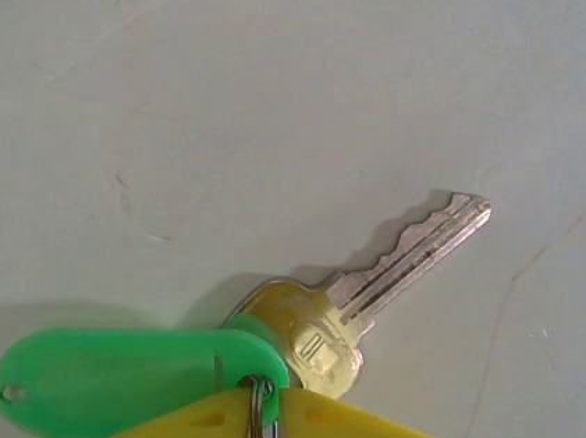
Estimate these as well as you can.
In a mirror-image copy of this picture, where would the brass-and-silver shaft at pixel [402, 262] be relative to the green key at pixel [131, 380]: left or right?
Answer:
left
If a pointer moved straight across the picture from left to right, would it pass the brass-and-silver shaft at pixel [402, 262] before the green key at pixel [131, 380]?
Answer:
no
